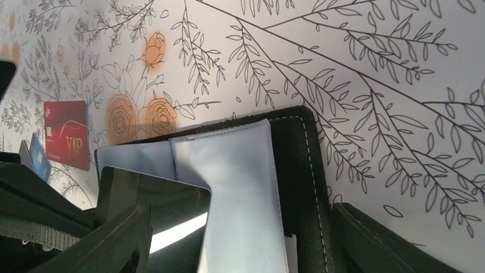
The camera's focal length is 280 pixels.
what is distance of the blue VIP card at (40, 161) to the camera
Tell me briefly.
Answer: Close to 27.0 cm.
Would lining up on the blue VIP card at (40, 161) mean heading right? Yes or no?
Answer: No
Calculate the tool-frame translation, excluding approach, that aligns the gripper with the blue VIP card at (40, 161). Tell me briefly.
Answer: The gripper should go 20.1 cm left and 8.1 cm down.
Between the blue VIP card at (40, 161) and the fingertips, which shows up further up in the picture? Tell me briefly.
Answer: In the picture, the blue VIP card at (40, 161) appears further up.
